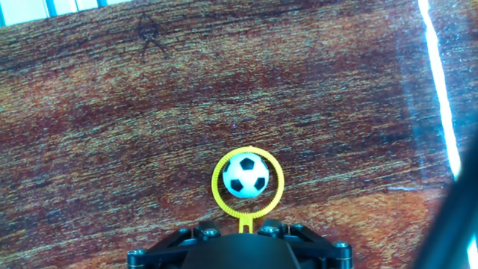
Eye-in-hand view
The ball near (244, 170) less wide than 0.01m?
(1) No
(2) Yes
1
